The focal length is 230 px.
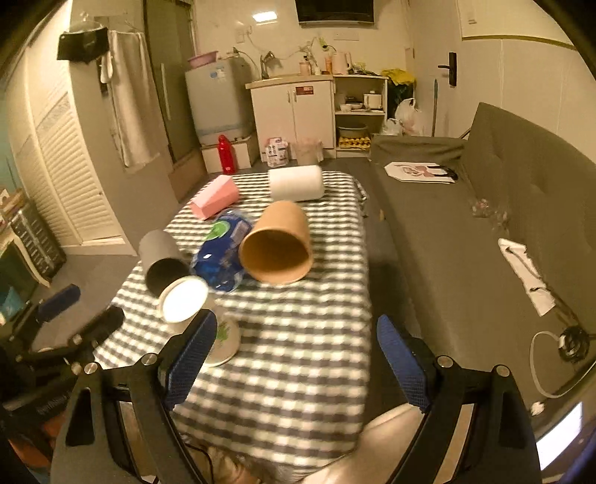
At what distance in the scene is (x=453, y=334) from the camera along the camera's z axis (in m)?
0.415

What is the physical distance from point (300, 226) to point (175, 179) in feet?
5.772

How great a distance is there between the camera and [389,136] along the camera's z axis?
1.039 metres

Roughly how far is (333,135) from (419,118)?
0.811 meters

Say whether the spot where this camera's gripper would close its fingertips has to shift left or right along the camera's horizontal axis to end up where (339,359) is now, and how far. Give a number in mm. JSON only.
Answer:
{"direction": "right", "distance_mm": 41}

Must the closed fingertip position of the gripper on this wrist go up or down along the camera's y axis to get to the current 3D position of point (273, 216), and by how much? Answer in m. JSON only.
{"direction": "up", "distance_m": 0.077}

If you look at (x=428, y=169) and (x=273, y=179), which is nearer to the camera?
(x=273, y=179)

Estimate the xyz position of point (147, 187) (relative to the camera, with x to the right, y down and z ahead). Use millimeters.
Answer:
(-1014, -420, 1266)

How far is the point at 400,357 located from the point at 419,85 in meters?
2.287

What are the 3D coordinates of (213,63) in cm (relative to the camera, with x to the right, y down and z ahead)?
(-71.1, -156.7, 135.1)

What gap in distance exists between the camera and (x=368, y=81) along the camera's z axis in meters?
1.639

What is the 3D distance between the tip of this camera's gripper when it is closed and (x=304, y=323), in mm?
128

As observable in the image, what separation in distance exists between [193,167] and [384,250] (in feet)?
5.766

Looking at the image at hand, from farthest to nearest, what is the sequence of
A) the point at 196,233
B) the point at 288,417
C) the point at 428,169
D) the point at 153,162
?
the point at 153,162, the point at 428,169, the point at 196,233, the point at 288,417

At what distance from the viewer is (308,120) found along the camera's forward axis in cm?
178.7

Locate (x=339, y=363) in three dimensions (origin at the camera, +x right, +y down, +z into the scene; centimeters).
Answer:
(4.1, 11.3, 20.7)

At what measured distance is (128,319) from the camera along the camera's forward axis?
262 millimetres

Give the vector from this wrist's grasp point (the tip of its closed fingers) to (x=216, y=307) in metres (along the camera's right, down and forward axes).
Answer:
(-0.080, 0.019, 0.076)

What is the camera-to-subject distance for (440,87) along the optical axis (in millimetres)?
1126

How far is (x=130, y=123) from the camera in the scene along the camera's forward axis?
3.093 feet

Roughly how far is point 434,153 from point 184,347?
1.329 metres

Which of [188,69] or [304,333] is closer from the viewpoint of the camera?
[304,333]

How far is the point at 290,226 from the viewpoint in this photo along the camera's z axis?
0.844ft

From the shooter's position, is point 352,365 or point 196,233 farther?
point 196,233

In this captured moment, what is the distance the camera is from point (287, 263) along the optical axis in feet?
1.057

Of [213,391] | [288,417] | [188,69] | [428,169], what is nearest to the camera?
[288,417]

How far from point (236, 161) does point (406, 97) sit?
170.4 cm
